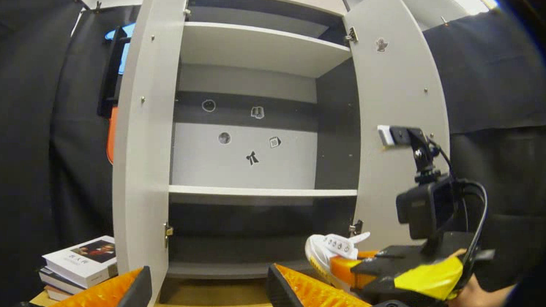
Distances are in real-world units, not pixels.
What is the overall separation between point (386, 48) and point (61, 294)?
103.5 centimetres

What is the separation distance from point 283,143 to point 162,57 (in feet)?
1.798

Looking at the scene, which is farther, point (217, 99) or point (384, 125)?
point (217, 99)

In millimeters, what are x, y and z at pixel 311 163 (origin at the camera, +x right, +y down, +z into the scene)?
(138, 38, 824)

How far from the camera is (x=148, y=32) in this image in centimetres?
21.1

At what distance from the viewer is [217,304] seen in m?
0.438

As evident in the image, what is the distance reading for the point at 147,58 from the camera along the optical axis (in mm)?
226

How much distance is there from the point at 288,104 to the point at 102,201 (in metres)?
0.807

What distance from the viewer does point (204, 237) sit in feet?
2.013

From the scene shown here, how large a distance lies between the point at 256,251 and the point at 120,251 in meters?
0.437

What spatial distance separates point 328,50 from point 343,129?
0.265 metres

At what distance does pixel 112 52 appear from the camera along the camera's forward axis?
0.203 meters

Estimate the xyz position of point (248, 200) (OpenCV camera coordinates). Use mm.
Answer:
(-72, 164, 701)

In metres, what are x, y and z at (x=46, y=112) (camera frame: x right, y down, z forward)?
(-0.838, -0.205, 0.565)

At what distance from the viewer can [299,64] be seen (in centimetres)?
72.9

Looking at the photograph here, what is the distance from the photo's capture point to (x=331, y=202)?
2.185ft

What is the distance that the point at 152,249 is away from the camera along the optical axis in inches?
11.15

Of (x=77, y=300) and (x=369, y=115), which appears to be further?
(x=369, y=115)

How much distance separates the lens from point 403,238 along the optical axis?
38.6 centimetres

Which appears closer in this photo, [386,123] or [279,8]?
[386,123]

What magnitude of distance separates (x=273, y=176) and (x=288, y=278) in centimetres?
66.2
